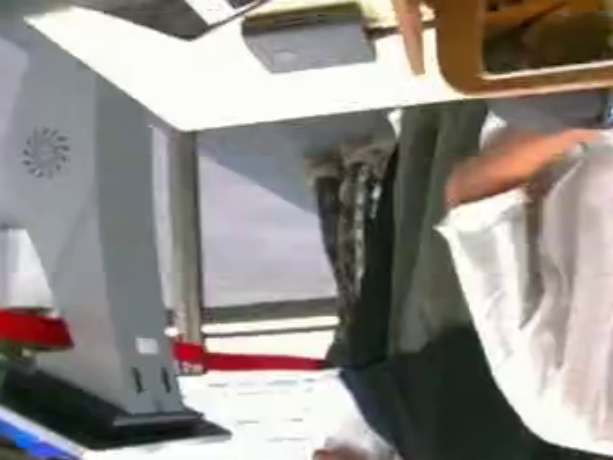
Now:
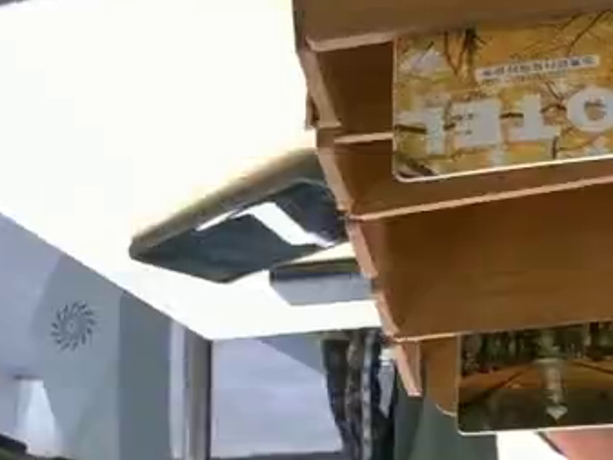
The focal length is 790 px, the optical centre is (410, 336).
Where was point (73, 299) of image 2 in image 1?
[43, 124]
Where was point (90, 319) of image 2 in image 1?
[63, 145]
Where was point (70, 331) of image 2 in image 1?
[43, 159]
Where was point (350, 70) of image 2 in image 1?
out of view
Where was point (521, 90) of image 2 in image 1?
out of view
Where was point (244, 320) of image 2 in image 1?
[219, 100]
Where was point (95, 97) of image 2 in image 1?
out of view
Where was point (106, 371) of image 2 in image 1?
[85, 203]
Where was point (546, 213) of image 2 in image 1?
out of view
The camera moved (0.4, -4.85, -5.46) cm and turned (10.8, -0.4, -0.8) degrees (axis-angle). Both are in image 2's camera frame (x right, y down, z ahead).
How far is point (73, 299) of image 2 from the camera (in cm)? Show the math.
Match in image 1: (43, 124)
Lens distortion: small
Without the rotation = (43, 124) rotated by (-10.8, 0.4, 0.8) degrees = (63, 273)
Parallax in y = 273 − 299 = -26 px
Pixels from centre = 273 − 336 = -63 px
Depth = (focal length × move down − pixels from centre × move ahead) ÷ parallax = (790 × (-4.85) − (-63) × (-5.46)) ÷ (-26) = (-3831.5 − 343.98) ÷ (-26) = -4175.48 ÷ (-26) = 160.6 cm
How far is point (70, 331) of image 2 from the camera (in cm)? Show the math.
Match in image 1: (43, 159)
Lens distortion: small
Without the rotation = (43, 159) rotated by (-10.8, 0.4, 0.8) degrees = (60, 306)
Parallax in y = 306 − 331 = -25 px
Pixels from centre = 306 − 336 = -30 px
Depth = (focal length × move down − pixels from centre × move ahead) ÷ parallax = (790 × (-4.85) − (-30) × (-5.46)) ÷ (-25) = (-3831.5 − 163.8) ÷ (-25) = -3995.3 ÷ (-25) = 159.8 cm
